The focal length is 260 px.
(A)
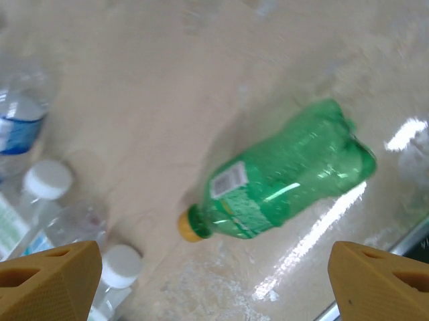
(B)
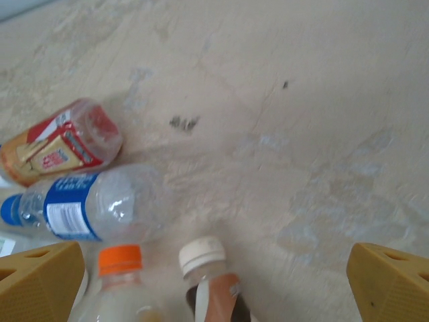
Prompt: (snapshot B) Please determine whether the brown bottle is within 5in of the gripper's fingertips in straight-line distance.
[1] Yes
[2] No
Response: 1

